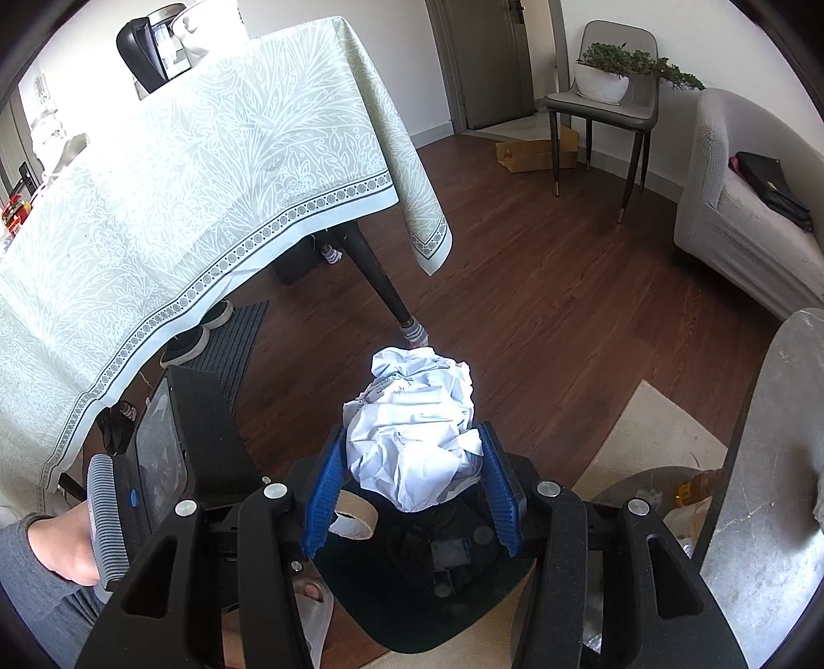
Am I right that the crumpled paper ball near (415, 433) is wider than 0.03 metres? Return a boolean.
true
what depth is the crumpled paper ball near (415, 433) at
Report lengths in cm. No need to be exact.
Close to 10 centimetres.
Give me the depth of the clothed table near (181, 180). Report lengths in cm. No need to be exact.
Roughly 24 centimetres.
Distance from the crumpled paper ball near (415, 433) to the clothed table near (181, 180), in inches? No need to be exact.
It comes to 14 inches.
